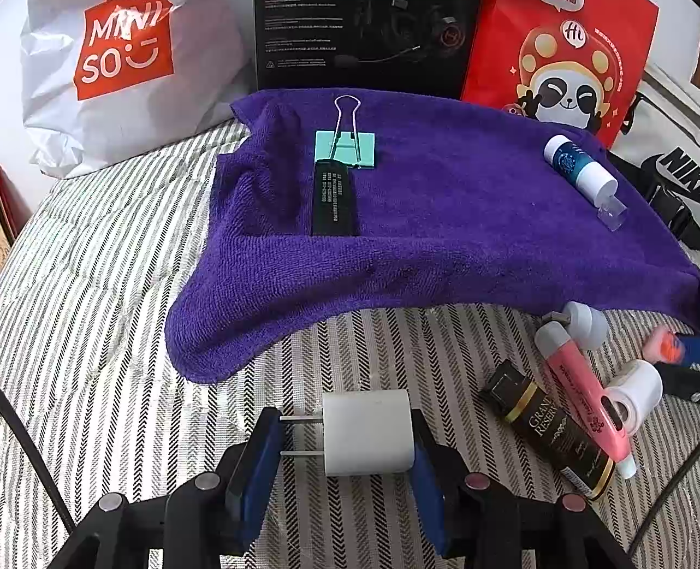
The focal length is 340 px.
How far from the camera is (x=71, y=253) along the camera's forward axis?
6.89 inches

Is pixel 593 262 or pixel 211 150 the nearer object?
pixel 593 262

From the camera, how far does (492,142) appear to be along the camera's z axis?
280 millimetres

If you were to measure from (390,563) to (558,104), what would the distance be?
423mm

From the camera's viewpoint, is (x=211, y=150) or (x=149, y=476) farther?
(x=211, y=150)

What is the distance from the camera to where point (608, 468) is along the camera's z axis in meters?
0.097

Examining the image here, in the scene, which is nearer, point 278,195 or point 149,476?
point 149,476

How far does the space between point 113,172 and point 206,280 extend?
8.76 inches

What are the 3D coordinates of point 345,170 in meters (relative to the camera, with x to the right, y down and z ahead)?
(-0.003, -0.074, 0.207)

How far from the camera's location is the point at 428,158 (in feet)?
0.811

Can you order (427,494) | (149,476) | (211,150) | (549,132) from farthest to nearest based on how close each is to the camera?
1. (549,132)
2. (211,150)
3. (149,476)
4. (427,494)

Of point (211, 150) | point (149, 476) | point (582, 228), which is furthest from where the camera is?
point (211, 150)

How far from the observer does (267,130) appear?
201 millimetres

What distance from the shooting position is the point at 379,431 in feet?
0.309

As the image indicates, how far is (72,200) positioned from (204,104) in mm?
147

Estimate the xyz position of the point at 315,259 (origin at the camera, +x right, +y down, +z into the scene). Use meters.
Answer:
(-0.013, -0.010, 0.125)

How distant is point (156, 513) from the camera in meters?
0.059

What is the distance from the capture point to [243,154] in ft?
0.533

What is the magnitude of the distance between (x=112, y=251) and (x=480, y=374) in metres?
0.221

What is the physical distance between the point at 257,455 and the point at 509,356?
0.120m

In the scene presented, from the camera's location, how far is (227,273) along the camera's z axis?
121 mm

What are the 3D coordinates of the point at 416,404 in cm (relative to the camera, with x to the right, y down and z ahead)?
(2.7, 4.8, 12.6)

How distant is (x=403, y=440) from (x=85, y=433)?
13.5 cm
